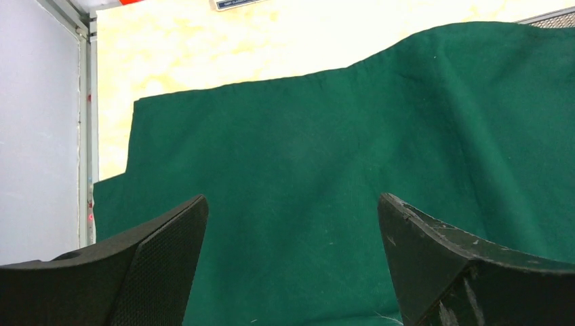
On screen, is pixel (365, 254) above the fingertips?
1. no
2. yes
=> 1.
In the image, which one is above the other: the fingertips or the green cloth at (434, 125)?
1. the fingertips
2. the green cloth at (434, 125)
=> 2.
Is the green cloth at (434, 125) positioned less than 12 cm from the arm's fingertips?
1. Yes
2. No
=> 2.
